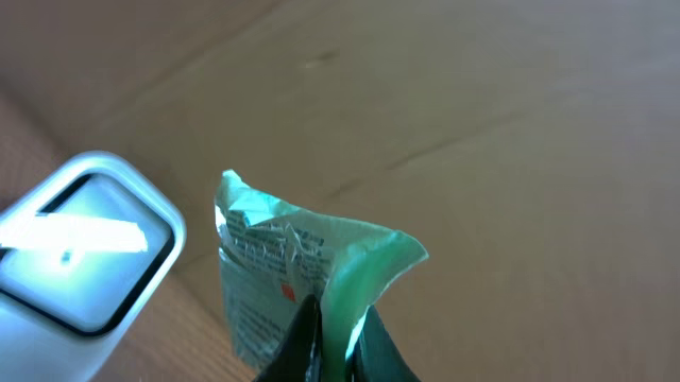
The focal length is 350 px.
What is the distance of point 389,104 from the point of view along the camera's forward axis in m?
0.261

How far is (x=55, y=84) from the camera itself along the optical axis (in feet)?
0.902

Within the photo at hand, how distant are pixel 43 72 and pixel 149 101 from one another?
86 millimetres

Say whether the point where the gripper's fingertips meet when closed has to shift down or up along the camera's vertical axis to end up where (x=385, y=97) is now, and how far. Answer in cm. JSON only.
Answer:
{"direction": "up", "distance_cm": 10.4}

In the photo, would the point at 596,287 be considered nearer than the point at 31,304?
No

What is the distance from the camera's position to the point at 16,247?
6.48 inches

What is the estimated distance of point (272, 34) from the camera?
246mm

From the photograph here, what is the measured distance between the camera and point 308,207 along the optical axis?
30.8cm

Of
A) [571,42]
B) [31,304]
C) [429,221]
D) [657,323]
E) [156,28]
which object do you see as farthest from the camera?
[657,323]

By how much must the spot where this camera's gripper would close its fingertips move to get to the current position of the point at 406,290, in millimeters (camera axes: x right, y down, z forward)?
(69, 65, 245)

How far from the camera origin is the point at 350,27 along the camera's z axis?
0.239 metres

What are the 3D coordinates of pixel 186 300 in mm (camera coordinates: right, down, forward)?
(-141, 105, 321)

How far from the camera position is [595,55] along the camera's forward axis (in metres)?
0.232

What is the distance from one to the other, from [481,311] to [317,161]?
22.4cm

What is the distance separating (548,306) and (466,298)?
0.078 meters

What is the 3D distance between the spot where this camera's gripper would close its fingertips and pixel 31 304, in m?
0.165

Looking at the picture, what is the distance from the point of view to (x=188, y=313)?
0.318 m

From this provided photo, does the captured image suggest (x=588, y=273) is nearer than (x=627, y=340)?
Yes

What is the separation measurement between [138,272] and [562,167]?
31.2cm

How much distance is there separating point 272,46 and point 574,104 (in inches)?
8.77

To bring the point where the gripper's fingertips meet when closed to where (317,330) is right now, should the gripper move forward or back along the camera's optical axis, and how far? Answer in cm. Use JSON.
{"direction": "back", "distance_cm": 1.8}

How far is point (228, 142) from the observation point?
0.940 feet

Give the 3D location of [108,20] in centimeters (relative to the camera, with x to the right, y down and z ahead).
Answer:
(-16.7, -12.4, 25.1)

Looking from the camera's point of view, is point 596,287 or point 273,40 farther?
point 596,287

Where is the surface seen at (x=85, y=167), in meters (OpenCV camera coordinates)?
(-0.144, -0.013, 0.196)

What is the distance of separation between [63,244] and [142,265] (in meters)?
0.044

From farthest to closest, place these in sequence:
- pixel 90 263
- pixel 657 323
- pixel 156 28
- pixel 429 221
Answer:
1. pixel 657 323
2. pixel 429 221
3. pixel 156 28
4. pixel 90 263
